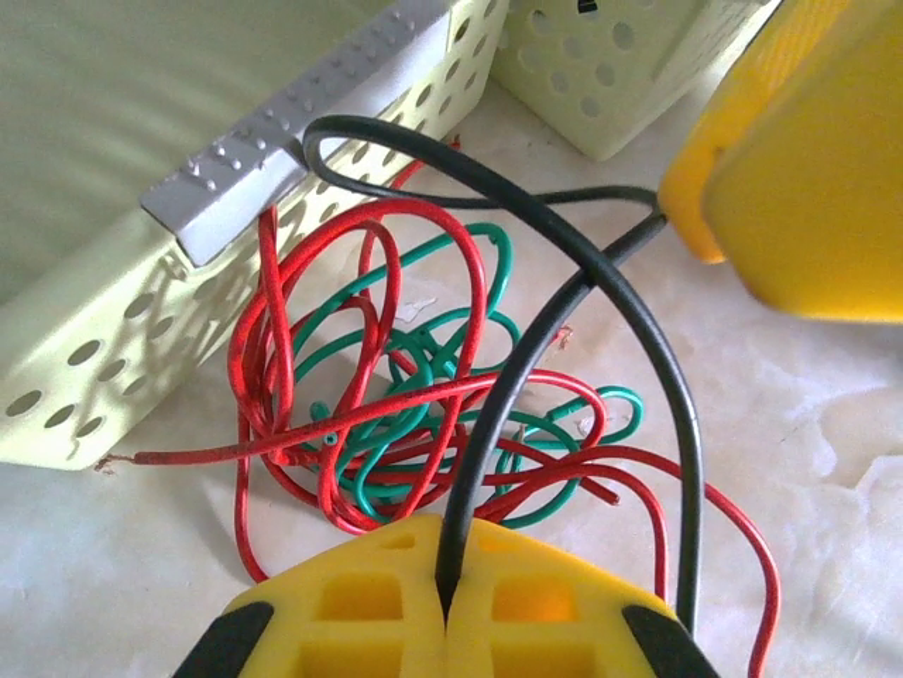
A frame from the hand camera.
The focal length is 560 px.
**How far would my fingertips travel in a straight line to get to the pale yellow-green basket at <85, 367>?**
About 3.5 inches

